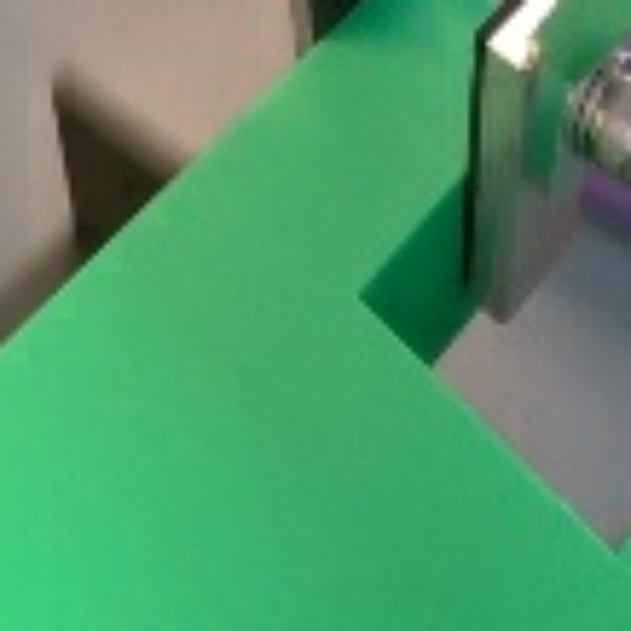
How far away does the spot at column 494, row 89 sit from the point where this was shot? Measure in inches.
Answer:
4.6 inches
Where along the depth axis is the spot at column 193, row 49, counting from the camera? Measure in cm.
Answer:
37.4 centimetres
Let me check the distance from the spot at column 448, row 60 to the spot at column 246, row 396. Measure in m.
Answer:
0.054 metres
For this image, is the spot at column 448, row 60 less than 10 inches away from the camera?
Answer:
Yes
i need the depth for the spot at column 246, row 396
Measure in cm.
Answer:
11.9 centimetres
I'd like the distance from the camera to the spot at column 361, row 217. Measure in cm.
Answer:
13.0 centimetres
